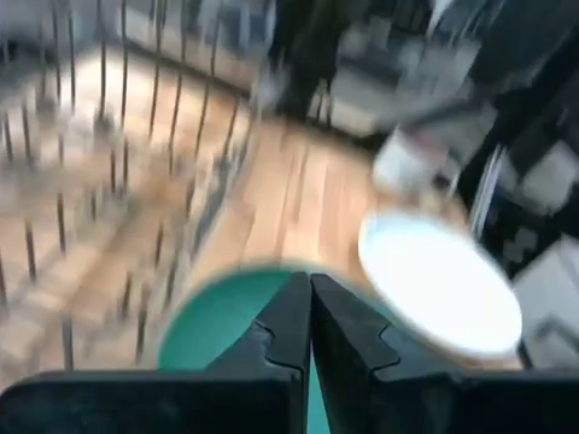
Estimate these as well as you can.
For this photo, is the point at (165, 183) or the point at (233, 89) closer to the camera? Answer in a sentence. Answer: For the point at (165, 183) versus the point at (233, 89), closer to the camera is the point at (165, 183).
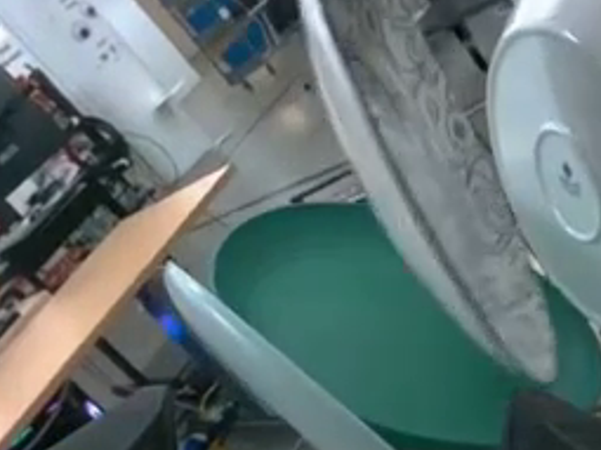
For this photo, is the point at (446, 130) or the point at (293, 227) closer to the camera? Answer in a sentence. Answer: For the point at (446, 130) versus the point at (293, 227), closer to the camera is the point at (446, 130).
